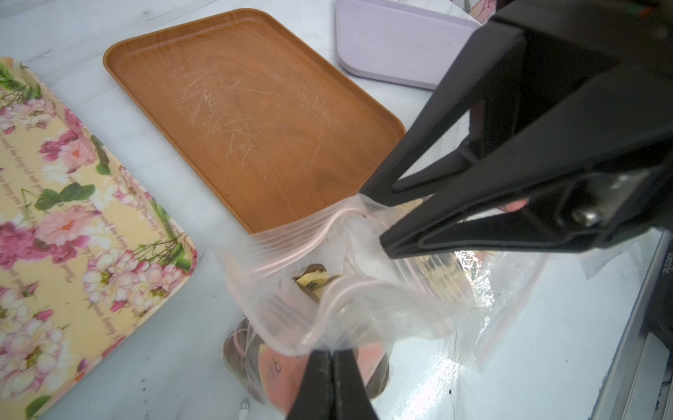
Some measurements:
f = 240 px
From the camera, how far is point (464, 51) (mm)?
about 89mm
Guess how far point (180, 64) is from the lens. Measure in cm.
about 28.0cm
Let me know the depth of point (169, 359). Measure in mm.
about 158mm
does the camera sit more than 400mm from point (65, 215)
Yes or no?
no
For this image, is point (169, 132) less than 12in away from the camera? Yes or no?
yes
